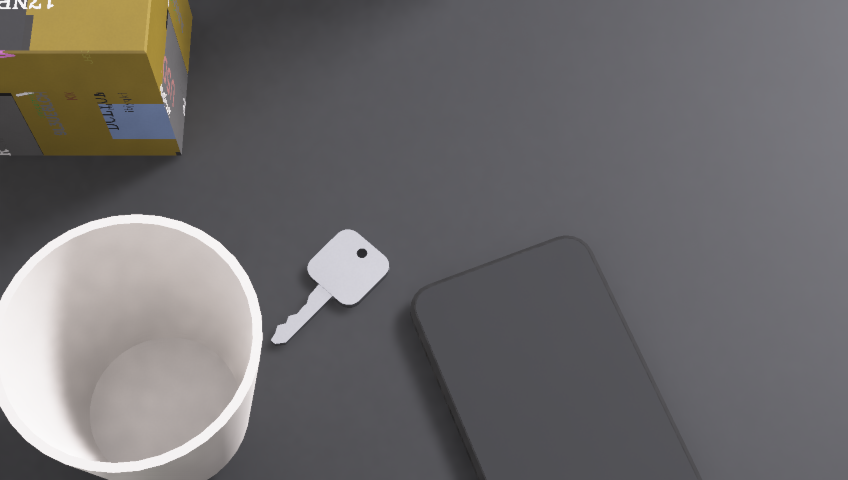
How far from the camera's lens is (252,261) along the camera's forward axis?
0.55 meters

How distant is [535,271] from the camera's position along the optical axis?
0.54m

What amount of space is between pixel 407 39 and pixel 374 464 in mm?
175

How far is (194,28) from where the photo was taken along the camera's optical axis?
0.59 meters

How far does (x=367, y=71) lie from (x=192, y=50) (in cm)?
7.1

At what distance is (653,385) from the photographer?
0.52 m

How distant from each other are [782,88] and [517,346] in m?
0.15

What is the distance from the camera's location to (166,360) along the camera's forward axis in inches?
20.78

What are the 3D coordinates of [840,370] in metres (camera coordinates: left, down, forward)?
(-0.151, 0.047, 0.529)

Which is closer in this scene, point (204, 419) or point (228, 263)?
point (228, 263)

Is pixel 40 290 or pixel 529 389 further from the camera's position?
pixel 529 389

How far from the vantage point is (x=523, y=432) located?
512 mm

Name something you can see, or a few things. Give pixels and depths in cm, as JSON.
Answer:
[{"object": "cup", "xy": [131, 350], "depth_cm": 52.9}]

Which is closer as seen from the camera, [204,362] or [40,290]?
[40,290]

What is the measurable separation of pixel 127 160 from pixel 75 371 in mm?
96

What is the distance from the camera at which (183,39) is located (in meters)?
0.57

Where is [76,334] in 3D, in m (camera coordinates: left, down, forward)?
(0.119, 0.032, 0.501)

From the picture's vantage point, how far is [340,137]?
22.38 inches
